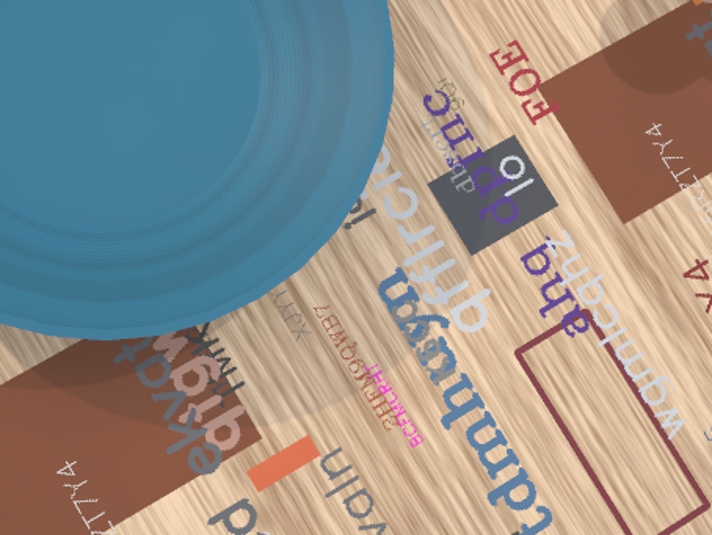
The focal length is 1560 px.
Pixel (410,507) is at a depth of 0.463 m.
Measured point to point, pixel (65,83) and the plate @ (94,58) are 0.012 m apart.
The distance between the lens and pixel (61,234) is 0.454 m.
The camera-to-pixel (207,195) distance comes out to 0.467 m.
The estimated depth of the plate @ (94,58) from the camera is 0.470 m.
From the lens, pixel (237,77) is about 0.477 m away.
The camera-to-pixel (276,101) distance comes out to 0.476 m.
